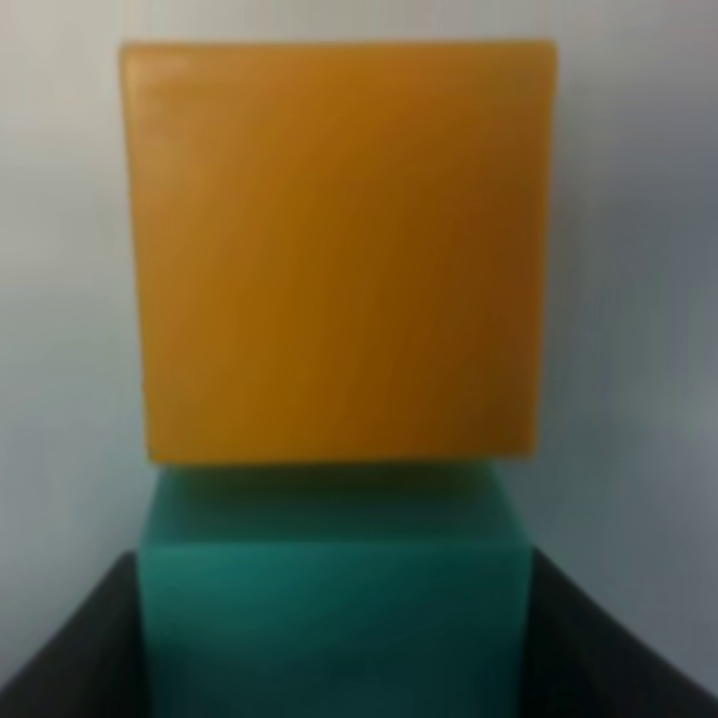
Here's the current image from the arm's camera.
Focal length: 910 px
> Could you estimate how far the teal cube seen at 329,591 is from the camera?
10 cm from the camera.
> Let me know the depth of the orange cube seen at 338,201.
9 cm, roughly.
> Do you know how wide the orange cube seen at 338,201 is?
4 cm
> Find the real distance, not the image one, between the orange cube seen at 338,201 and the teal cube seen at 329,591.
Best guess: 4 cm.
